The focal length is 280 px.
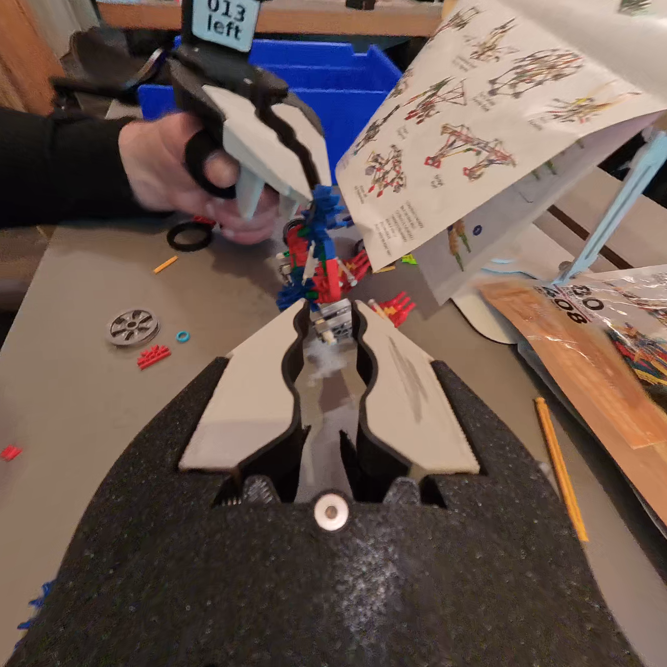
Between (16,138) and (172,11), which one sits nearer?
(16,138)

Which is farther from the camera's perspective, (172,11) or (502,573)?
(172,11)

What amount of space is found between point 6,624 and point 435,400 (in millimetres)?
224

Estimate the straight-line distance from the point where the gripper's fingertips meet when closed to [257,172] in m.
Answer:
0.084

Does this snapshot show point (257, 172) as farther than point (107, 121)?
No

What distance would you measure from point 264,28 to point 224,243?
1.945 ft

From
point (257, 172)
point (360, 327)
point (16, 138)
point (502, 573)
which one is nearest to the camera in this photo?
point (502, 573)

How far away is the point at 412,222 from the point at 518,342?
14.8cm

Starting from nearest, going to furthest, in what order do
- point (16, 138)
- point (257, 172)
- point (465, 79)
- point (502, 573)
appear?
point (502, 573) → point (257, 172) → point (465, 79) → point (16, 138)

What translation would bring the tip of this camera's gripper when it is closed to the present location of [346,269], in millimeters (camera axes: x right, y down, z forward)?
(9, -33, 54)

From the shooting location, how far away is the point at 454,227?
8.44 inches

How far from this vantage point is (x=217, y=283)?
0.871 ft

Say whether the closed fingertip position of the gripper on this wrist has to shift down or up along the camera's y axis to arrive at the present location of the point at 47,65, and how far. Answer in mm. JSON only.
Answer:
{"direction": "up", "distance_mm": 506}

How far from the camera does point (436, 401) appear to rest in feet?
0.262

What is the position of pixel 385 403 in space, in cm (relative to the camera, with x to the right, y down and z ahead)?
(1.5, 2.0, 7.9)

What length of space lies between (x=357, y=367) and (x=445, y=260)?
0.486 ft

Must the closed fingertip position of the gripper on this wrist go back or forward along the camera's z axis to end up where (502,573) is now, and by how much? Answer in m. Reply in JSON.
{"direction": "back", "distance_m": 0.108}

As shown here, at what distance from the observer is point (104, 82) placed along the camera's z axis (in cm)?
35.2

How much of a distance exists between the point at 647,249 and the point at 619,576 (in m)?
0.367

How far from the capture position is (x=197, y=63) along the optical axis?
0.562 ft

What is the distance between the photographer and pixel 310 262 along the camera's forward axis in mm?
165

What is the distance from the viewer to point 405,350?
9.9 centimetres

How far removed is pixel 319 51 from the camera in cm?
40.9

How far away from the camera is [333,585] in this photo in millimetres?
43

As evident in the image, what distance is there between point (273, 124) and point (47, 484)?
0.852ft

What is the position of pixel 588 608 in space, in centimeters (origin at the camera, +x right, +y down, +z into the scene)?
(4.0, 4.3, 4.4)

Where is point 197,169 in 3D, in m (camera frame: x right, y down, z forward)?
(-0.089, -0.107, 0.184)
